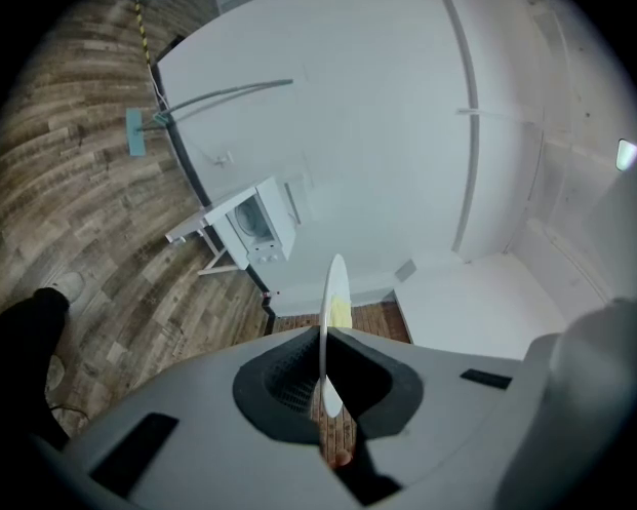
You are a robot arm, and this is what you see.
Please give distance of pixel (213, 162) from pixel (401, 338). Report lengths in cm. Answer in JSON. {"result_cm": 200.9}
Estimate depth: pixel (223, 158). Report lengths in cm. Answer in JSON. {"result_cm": 84.0}
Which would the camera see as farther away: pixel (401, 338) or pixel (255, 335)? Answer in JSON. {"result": "pixel (255, 335)"}
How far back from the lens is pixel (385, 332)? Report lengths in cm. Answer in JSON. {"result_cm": 125.2}
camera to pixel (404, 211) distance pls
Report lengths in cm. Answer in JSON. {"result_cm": 105.4}
